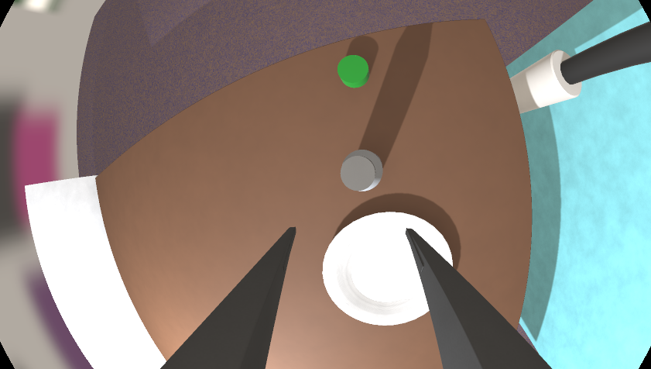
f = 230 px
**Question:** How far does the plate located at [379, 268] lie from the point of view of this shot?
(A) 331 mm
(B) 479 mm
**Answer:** A

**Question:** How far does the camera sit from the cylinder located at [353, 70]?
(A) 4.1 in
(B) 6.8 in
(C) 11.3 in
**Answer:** C

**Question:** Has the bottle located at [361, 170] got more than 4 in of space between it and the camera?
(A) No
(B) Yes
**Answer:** B

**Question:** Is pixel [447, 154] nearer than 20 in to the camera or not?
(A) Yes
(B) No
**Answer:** A

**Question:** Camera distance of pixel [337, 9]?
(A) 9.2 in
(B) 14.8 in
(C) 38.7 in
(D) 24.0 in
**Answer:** C

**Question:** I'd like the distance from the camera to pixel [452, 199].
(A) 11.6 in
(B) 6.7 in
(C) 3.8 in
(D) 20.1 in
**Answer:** A

